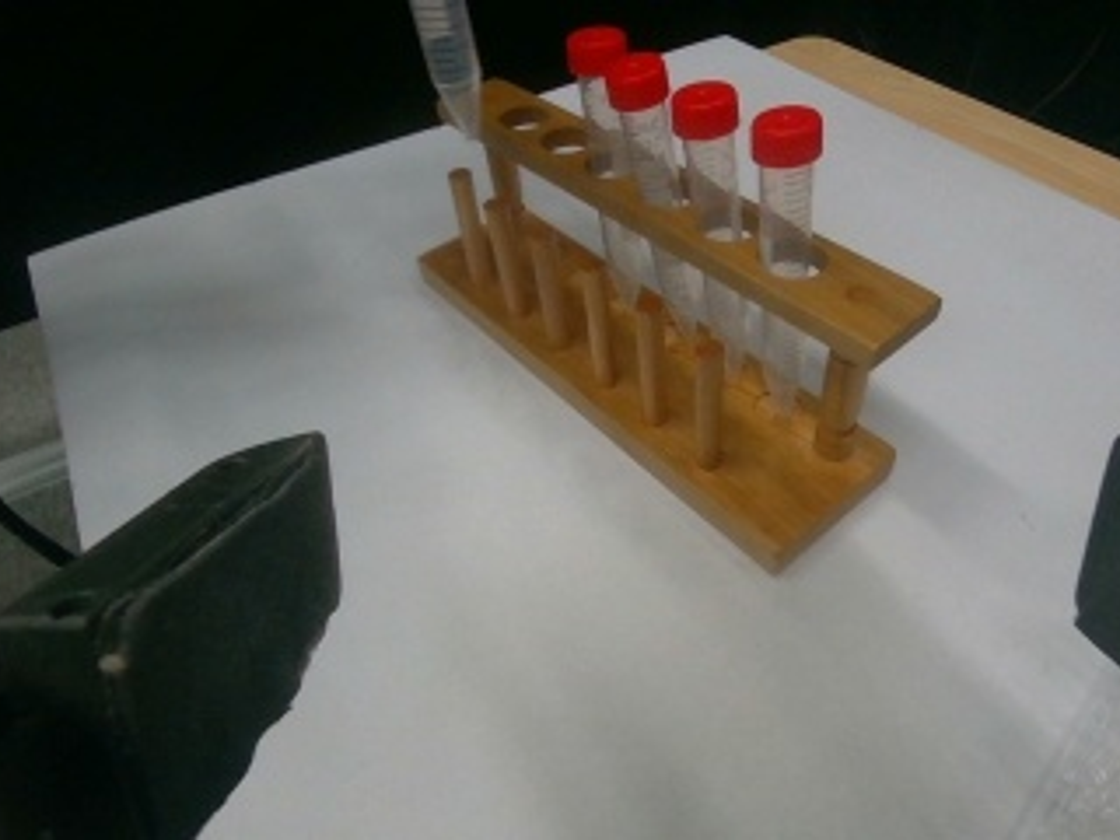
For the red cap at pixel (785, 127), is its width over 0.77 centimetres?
Yes
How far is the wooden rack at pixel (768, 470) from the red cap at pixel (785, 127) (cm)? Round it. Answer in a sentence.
The wooden rack at pixel (768, 470) and the red cap at pixel (785, 127) sit about 12 centimetres from each other.
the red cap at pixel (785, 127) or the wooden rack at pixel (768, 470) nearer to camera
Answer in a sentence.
Weighing the red cap at pixel (785, 127) against the wooden rack at pixel (768, 470) for camera distance, the nearer is the red cap.
